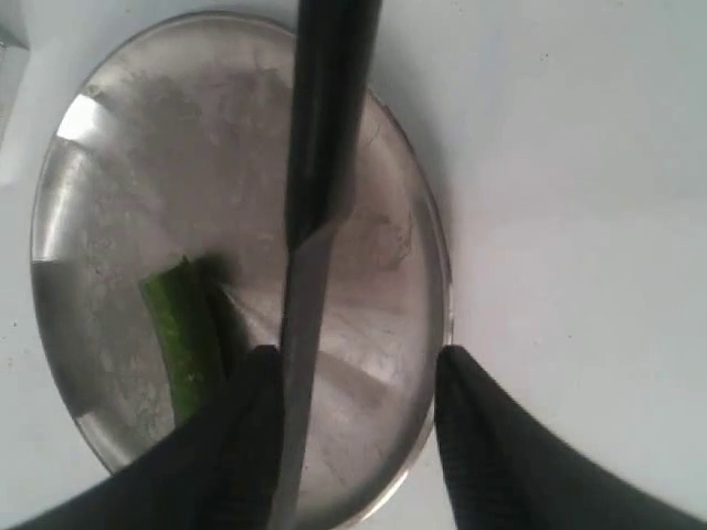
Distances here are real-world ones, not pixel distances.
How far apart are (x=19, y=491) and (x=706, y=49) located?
0.478 metres

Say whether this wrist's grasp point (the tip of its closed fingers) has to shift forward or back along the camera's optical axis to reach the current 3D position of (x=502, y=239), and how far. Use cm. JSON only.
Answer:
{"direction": "forward", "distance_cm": 9.2}

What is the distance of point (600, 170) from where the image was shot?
0.634ft

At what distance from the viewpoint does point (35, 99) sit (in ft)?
1.148

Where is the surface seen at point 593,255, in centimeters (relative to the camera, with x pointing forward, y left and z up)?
(19.6, -8.7, -0.5)

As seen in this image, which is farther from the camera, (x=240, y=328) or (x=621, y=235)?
(x=240, y=328)

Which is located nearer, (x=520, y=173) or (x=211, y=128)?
(x=520, y=173)

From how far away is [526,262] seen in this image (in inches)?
8.18

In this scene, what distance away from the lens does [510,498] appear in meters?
0.068

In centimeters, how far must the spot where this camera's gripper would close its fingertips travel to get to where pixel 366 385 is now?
12.8

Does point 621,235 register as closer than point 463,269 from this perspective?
Yes

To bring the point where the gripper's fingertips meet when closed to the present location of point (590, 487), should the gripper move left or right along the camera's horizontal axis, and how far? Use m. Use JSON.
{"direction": "right", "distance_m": 0.028}

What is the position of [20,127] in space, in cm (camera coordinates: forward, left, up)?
(36.0, 21.7, 7.4)

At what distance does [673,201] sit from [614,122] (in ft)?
0.109

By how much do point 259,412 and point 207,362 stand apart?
18.6 centimetres

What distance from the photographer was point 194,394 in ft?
0.865

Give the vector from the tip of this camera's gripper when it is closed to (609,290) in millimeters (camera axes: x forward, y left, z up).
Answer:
(75, -90, 14)

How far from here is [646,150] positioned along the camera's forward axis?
0.610 feet

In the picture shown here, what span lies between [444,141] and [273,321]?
120 mm

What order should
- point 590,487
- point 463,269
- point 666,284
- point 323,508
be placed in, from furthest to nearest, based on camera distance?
point 323,508
point 463,269
point 666,284
point 590,487

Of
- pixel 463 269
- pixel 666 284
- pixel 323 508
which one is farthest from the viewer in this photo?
pixel 323 508

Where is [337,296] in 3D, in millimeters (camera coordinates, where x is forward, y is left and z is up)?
(248, 7, -26)

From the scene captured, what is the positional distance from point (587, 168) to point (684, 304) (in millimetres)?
56

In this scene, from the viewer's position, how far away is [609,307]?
19.5 centimetres

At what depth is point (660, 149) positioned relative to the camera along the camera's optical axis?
18.4cm

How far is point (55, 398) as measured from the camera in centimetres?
35.9

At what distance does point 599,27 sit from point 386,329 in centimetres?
14.1
